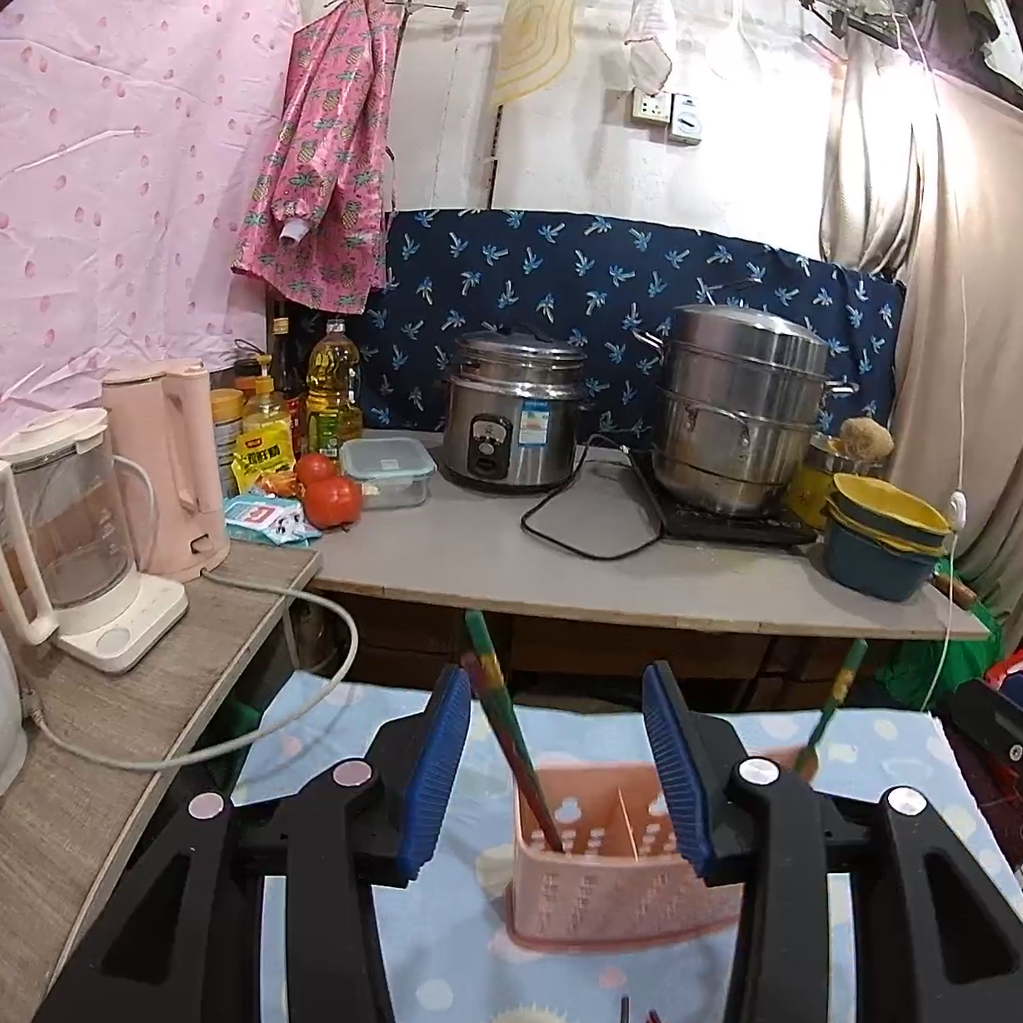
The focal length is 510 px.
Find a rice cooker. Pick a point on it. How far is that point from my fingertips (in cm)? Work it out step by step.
Where the fingertips would meet: pixel (553, 673), depth ≈ 13.1 cm
Rice cooker: pixel (512, 426), depth ≈ 81.4 cm
Forward = object depth − fingertip depth = 81.4 − 13.1 = 68.3 cm
Right of the fingertips ≈ -6.7 cm
Down from the fingertips ≈ -21.9 cm
Distance = √(forward² + right² + down²) = √(68.3² + (-6.7)² + (-21.9)²) = 72.0 cm
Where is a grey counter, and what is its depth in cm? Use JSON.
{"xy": [537, 576], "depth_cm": 66.1}
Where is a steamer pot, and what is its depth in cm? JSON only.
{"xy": [737, 426], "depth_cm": 71.9}
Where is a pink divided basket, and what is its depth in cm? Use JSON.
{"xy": [621, 909], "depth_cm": 23.9}
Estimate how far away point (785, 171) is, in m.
0.92
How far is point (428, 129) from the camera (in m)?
0.89
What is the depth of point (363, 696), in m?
0.46
